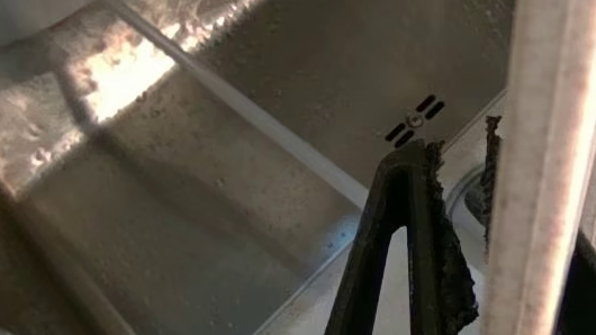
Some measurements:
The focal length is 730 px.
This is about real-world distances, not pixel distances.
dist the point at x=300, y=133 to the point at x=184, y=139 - 0.083 metres
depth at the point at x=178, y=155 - 0.528 metres
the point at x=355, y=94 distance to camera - 0.534 metres
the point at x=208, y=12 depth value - 0.557 metres
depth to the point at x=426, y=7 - 0.559 metres
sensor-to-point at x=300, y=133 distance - 0.525 metres
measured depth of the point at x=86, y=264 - 0.498 metres
